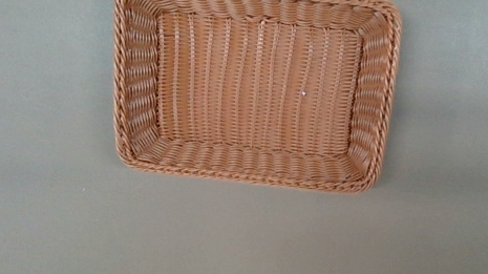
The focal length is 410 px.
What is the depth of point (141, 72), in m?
0.529
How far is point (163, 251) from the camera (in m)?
0.625
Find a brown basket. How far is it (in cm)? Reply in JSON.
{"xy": [248, 81], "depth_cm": 55.9}
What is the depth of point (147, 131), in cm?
55.9
